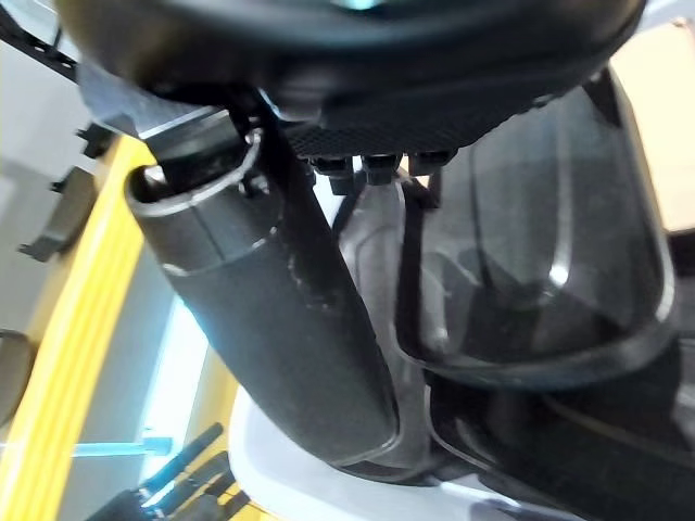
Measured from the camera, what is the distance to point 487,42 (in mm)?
45

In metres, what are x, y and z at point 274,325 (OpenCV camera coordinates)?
(-0.014, 0.011, 0.064)

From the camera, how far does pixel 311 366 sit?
0.071 m

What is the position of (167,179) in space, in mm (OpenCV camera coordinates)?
(-30, -15, 56)

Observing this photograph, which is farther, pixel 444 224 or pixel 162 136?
pixel 444 224

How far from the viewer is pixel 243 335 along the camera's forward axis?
0.214 ft

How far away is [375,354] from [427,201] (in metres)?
0.209

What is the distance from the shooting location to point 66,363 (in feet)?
1.223

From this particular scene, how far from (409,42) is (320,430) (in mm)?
82

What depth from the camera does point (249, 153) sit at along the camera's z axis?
0.053 m

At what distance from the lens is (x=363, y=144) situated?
6.9 centimetres

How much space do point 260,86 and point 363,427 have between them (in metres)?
0.079

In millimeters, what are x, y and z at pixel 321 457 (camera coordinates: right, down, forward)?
(-6, 53, 93)

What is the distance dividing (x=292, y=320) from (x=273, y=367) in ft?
0.043

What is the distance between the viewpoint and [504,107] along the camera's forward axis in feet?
0.189

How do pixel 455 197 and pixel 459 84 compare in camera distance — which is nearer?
pixel 459 84

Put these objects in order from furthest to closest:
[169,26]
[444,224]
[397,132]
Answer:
[444,224], [397,132], [169,26]

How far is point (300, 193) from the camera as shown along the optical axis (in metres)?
0.062

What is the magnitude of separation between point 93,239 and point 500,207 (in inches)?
17.95

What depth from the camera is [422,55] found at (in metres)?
0.047

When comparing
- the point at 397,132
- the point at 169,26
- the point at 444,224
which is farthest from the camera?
the point at 444,224

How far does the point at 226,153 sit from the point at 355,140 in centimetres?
2.6

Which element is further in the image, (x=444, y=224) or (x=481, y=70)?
(x=444, y=224)
